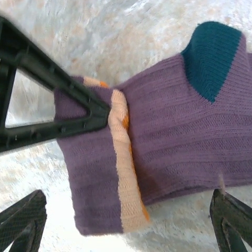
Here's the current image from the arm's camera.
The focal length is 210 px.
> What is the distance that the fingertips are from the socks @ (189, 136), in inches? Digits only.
2.2
